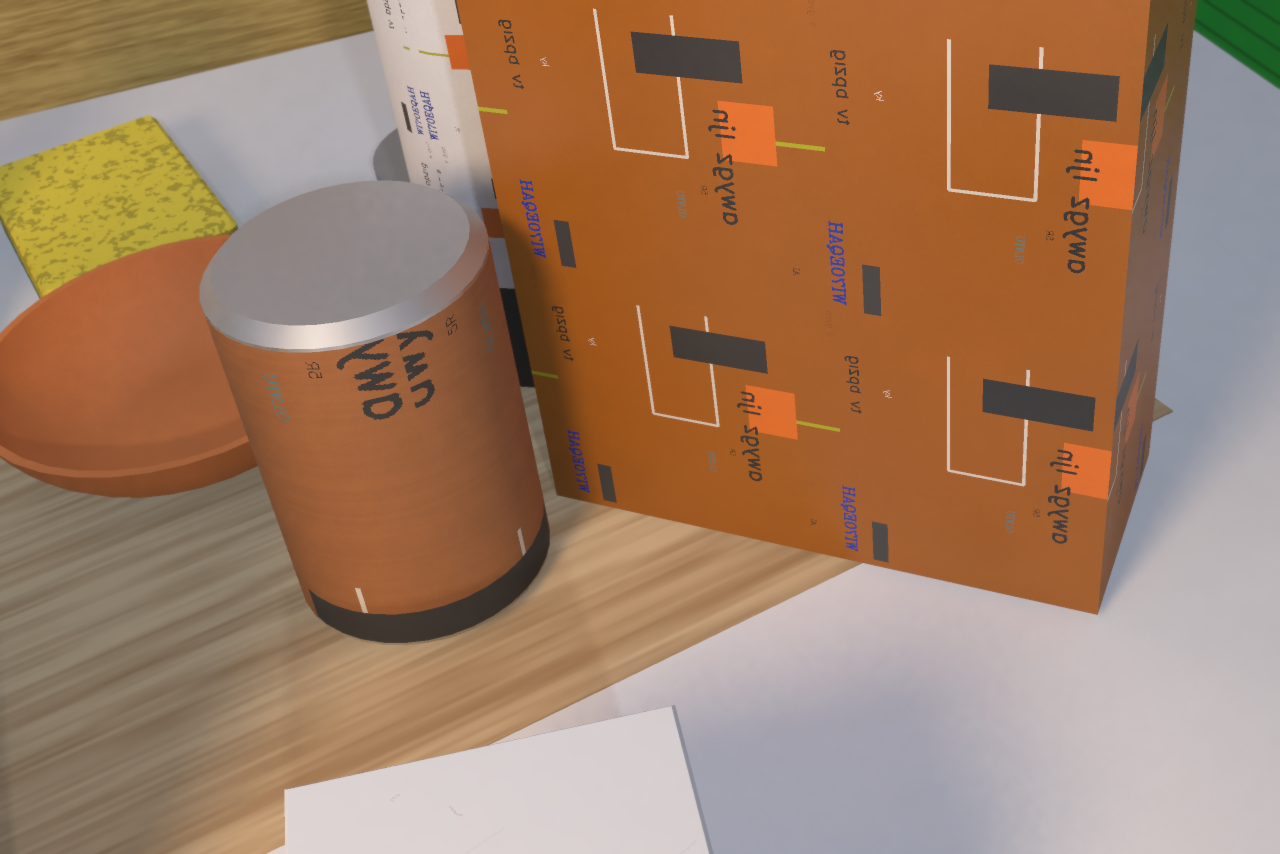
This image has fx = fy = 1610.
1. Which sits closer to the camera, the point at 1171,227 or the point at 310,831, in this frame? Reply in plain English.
In the comparison between the point at 1171,227 and the point at 310,831, the closer to the camera is the point at 310,831.
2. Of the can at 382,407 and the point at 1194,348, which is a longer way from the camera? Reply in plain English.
Of the can at 382,407 and the point at 1194,348, the one farther from the camera is the point at 1194,348.
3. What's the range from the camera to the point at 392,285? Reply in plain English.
Measured from the camera, the point at 392,285 is 389mm away.
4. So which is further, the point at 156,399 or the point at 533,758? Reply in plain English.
Seen from the camera, of the point at 156,399 and the point at 533,758 the further one is the point at 156,399.
